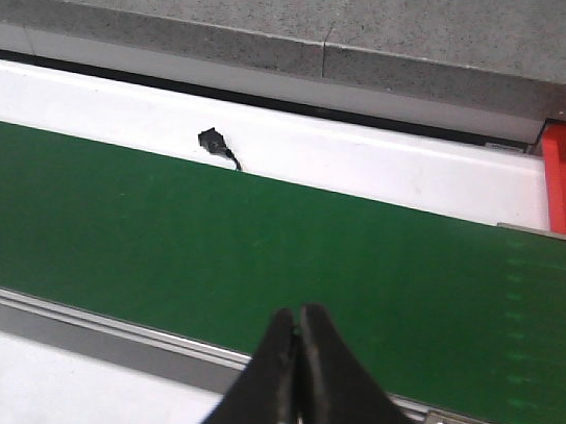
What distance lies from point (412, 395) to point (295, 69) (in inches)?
13.58

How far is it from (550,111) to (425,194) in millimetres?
137

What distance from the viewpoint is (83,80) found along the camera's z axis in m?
0.62

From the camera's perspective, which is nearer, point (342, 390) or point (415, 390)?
point (342, 390)

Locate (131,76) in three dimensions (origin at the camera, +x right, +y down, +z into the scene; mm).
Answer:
(-179, -161, 615)

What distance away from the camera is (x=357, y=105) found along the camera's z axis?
0.56 meters

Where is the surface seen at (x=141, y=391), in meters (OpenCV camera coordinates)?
(-0.100, 0.126, 0.367)

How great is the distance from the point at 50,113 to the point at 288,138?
0.27 metres

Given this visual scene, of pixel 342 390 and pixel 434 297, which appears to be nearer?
pixel 342 390

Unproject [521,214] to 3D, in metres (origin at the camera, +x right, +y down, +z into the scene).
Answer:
(0.222, 0.002, 0.476)

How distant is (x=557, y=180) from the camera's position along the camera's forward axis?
18.46 inches

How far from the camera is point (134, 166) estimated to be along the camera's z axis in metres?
0.41

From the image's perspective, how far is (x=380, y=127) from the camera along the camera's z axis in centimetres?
57.6

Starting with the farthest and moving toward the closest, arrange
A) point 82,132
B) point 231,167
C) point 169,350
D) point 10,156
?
1. point 82,132
2. point 231,167
3. point 10,156
4. point 169,350

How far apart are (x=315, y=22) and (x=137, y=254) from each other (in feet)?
1.00

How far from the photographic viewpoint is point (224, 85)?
0.59 metres

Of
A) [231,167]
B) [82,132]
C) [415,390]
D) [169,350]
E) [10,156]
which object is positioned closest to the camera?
[415,390]

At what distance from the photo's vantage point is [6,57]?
2.129 feet

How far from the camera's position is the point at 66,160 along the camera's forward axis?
0.42 m

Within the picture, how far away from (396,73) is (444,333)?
0.27 m

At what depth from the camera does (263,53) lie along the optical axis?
52.0 cm

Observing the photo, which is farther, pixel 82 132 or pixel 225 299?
pixel 82 132

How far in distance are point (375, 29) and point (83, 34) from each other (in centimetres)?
31.8
